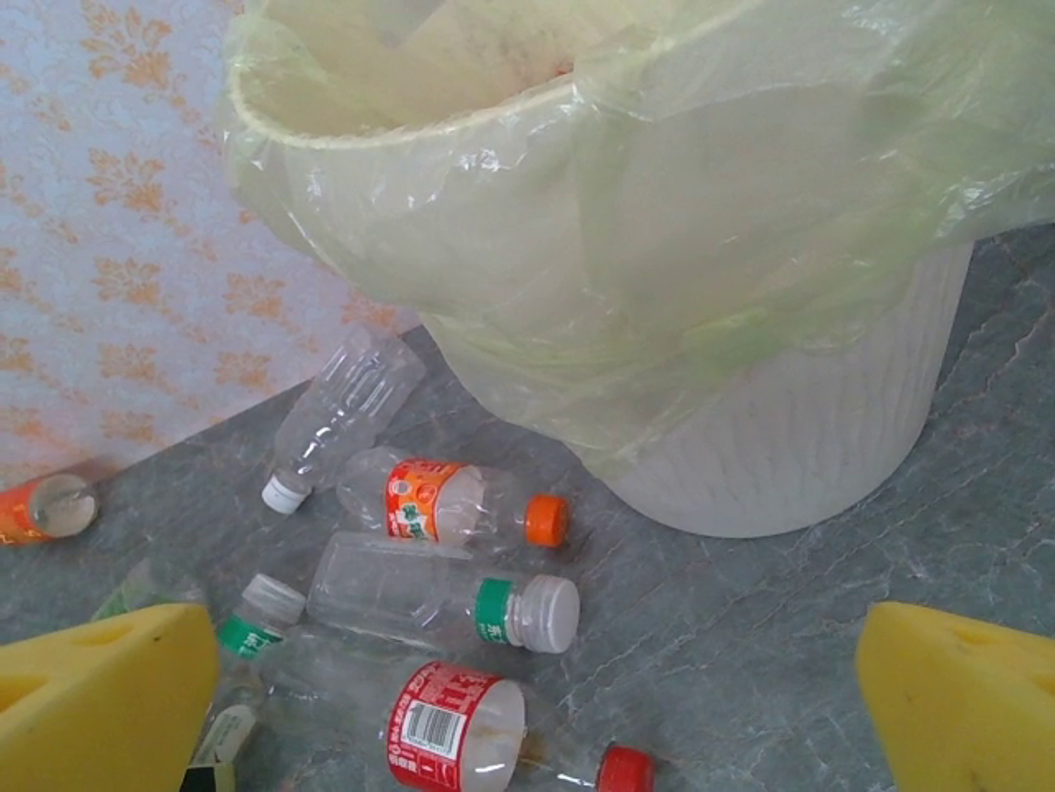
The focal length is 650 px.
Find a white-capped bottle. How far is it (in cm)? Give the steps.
Position in the image: (407, 593)
Edges: (435, 647), (455, 557)
Size in pixels = √((455 - 435)² + (647 - 557)²) = 92 px
Physical size ≈ 5.2 cm
Depth = focal length × physical size / size in pixels = 650 × 5.2 / 92 = 36.7 cm
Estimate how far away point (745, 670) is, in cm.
32.6
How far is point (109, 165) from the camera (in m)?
0.435
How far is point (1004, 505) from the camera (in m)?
0.317
